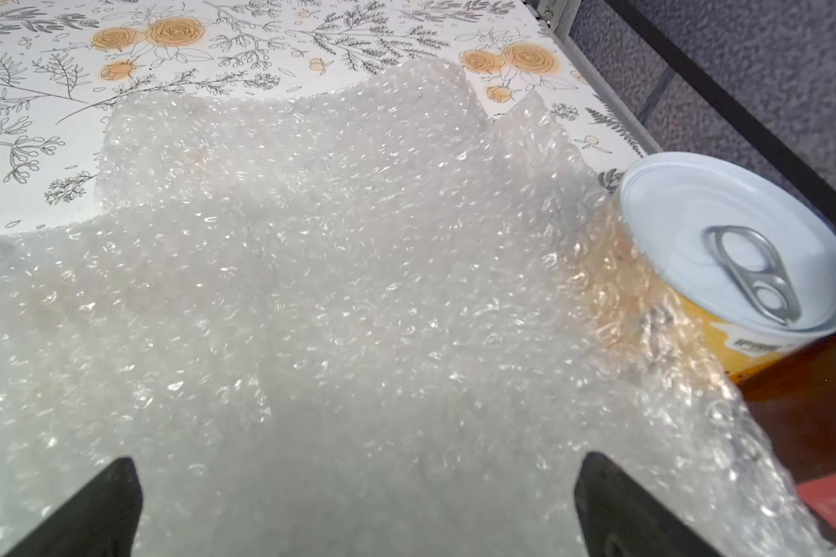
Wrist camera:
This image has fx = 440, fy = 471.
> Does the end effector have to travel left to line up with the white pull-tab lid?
no
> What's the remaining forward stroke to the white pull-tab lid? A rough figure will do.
~0.07 metres
